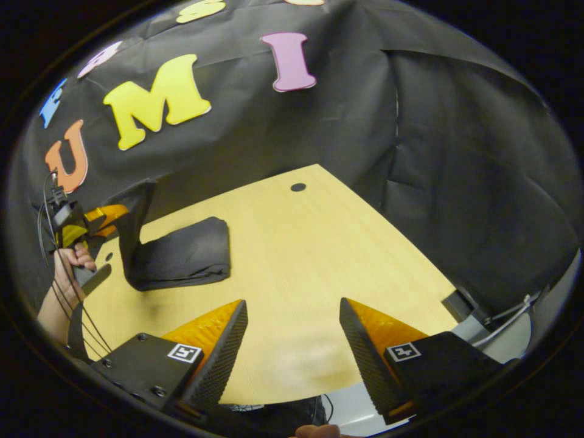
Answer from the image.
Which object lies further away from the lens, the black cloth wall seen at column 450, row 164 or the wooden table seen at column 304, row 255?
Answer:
the black cloth wall
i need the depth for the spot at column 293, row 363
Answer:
roughly 20.2 cm
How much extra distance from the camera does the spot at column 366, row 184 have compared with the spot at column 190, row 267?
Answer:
roughly 37.0 cm
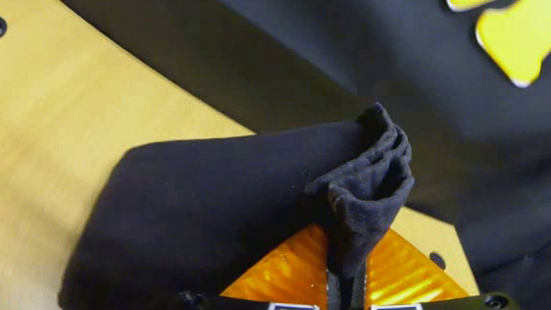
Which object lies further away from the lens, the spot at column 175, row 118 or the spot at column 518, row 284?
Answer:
the spot at column 518, row 284
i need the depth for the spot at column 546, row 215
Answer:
roughly 59.3 cm
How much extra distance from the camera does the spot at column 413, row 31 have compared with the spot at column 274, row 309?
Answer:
roughly 23.8 cm
